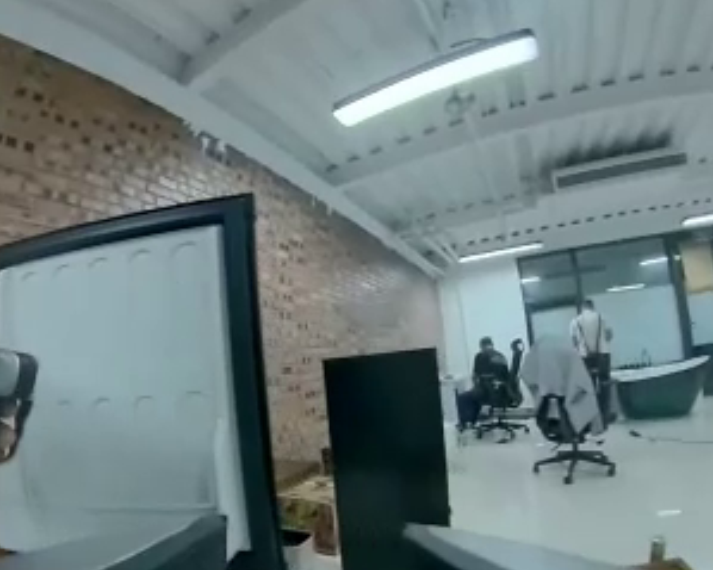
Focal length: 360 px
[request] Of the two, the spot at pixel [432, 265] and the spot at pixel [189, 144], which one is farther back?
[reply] The spot at pixel [432, 265]
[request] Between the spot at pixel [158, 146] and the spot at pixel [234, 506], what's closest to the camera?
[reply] The spot at pixel [234, 506]
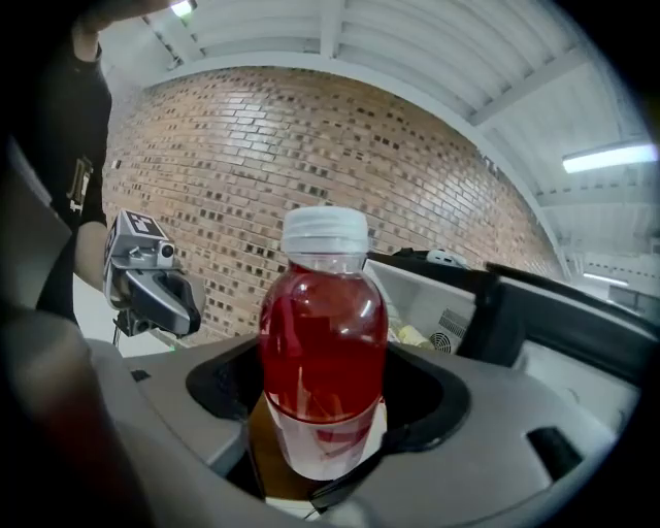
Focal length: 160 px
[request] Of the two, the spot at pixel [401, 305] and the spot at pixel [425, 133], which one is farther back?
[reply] The spot at pixel [425, 133]
